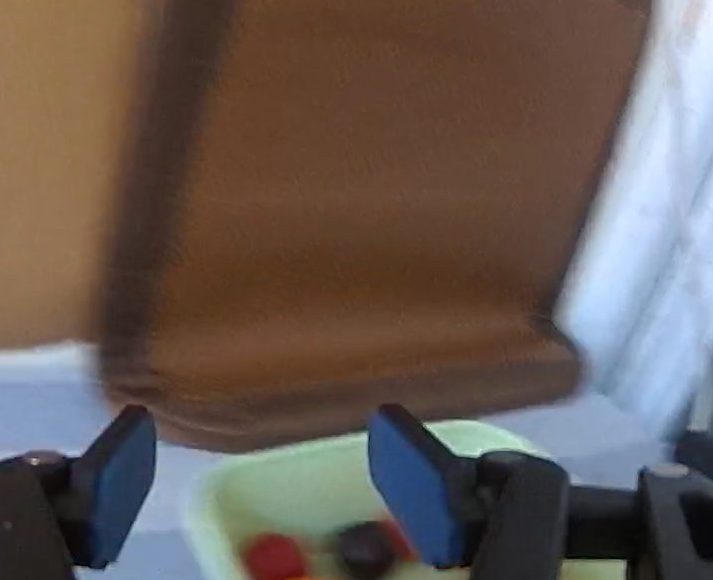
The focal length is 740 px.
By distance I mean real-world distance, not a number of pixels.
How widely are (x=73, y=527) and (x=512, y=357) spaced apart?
474 millimetres

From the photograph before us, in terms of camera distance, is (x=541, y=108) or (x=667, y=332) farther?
(x=667, y=332)

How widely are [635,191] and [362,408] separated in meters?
0.33

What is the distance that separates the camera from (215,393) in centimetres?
40.1

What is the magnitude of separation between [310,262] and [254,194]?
62mm

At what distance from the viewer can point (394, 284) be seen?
18.71 inches

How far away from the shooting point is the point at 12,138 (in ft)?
1.02

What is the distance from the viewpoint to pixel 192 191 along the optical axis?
1.189 ft

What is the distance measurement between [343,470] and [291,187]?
0.16 meters

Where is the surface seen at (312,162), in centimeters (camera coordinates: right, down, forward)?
(-2.3, -6.7, 39.0)

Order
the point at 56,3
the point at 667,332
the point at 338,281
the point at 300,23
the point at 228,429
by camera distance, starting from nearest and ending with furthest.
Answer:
the point at 56,3, the point at 300,23, the point at 228,429, the point at 338,281, the point at 667,332

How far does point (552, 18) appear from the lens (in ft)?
1.39

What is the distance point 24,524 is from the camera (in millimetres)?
79

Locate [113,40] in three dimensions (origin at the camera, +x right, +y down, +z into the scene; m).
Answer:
(-0.110, -0.114, 0.313)

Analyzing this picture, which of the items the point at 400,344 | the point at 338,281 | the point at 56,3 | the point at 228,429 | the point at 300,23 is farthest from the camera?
the point at 400,344

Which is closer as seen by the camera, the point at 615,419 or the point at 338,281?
the point at 338,281

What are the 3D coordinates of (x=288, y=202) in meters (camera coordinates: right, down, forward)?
(-0.036, -0.047, 0.397)

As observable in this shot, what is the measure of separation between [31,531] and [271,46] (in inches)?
11.65

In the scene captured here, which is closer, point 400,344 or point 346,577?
point 346,577

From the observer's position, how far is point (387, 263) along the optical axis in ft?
1.52

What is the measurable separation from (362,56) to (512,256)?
0.22 meters

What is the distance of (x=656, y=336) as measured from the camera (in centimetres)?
61.9

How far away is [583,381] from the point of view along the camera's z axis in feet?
1.83
